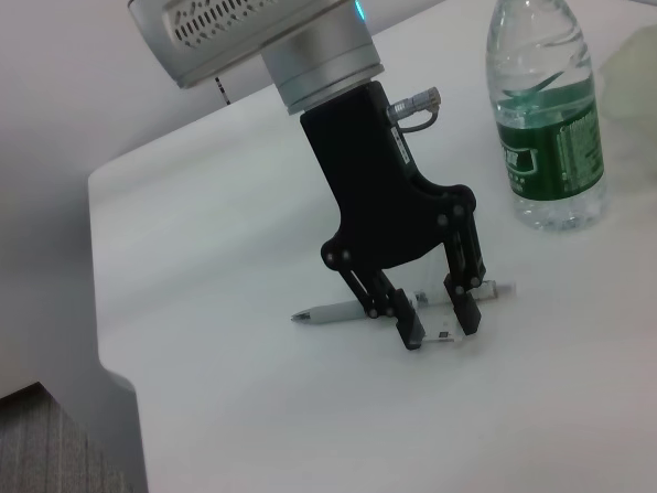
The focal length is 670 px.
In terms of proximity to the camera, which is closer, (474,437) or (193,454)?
(474,437)

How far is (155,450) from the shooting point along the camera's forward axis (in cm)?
40.9

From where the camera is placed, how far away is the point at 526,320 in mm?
386

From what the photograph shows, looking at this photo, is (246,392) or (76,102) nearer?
(246,392)

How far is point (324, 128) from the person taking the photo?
322 mm

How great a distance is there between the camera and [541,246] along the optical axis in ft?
1.42

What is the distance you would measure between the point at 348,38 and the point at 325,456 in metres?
0.21

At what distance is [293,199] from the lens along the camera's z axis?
59.7cm

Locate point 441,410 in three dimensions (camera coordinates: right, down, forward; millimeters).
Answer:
(60, 88, 357)

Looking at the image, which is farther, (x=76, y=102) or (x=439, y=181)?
(x=76, y=102)

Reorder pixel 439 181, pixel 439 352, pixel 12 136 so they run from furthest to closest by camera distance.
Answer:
1. pixel 12 136
2. pixel 439 181
3. pixel 439 352

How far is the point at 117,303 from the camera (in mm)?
559

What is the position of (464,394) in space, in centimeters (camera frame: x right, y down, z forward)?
(7.3, 8.0, 36.0)

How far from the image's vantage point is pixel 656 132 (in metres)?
0.41

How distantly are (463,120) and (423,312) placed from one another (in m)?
0.25

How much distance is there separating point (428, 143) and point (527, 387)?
0.962 feet

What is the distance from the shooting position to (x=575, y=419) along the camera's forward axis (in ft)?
1.06

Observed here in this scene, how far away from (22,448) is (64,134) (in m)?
1.13

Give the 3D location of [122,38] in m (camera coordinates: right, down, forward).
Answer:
(-0.235, -0.239, 0.778)

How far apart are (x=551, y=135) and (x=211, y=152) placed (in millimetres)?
440

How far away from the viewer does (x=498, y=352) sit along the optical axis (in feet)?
1.23

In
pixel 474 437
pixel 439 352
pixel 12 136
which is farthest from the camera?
pixel 12 136

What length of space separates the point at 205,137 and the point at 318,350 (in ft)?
1.40
